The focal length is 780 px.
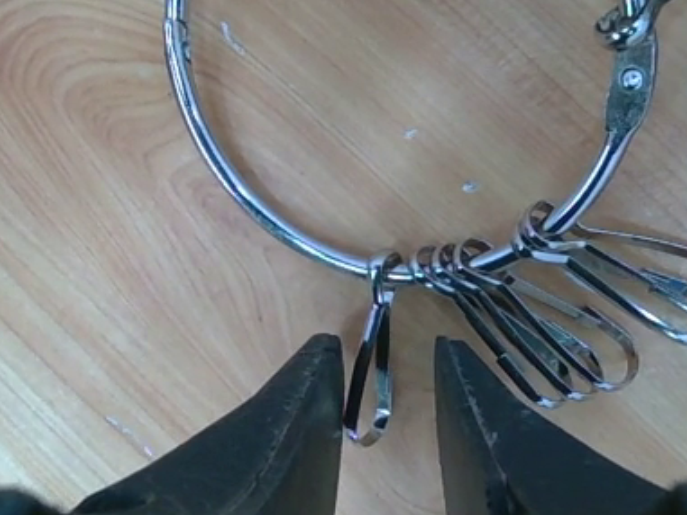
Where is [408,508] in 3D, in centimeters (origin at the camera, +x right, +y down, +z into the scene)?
(1.4, 5.2, 16.0)

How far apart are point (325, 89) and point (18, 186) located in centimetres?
6.9

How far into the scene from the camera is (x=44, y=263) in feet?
0.552

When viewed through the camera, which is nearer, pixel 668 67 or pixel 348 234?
pixel 668 67

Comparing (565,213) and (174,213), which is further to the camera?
(174,213)

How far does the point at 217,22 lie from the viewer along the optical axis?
147 mm

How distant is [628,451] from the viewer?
0.146m

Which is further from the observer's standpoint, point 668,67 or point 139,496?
point 668,67

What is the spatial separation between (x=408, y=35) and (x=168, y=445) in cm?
10.0

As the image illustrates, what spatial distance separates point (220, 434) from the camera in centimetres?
9.7

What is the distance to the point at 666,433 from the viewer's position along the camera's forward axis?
0.469 ft

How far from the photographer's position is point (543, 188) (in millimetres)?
140

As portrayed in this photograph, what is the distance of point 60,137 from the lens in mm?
161

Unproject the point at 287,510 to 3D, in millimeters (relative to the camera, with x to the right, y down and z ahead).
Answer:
(-6, 27, 82)

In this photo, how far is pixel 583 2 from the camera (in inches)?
5.13

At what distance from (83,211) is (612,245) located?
0.345 ft

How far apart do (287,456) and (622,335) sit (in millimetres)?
79

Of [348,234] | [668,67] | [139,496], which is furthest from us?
[348,234]

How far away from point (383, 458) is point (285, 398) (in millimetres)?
57

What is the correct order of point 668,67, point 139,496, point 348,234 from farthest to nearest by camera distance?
point 348,234 → point 668,67 → point 139,496

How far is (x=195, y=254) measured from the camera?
0.159m

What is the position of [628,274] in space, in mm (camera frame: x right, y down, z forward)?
(51, 3, 136)

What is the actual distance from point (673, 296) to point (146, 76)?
0.108m
